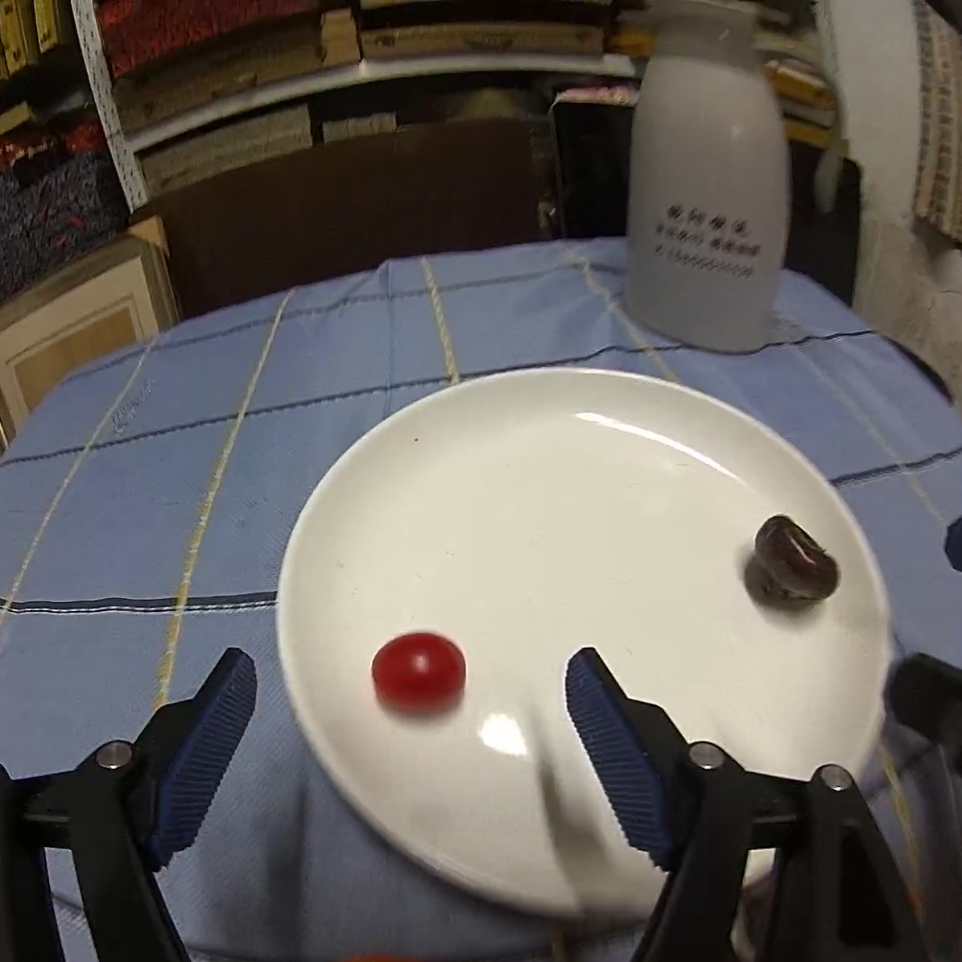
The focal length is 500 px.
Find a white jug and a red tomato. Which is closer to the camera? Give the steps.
White jug: pixel (704, 223), depth ≈ 25.3 cm
Red tomato: pixel (418, 670), depth ≈ 15.8 cm
Depths: 15.8 < 25.3
Closer: red tomato
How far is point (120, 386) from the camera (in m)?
0.429
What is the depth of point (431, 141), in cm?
79.4
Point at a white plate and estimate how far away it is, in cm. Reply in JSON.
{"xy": [530, 518], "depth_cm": 22.7}
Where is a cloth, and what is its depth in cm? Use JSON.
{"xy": [43, 633], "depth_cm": 23.0}
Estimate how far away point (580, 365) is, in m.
0.323
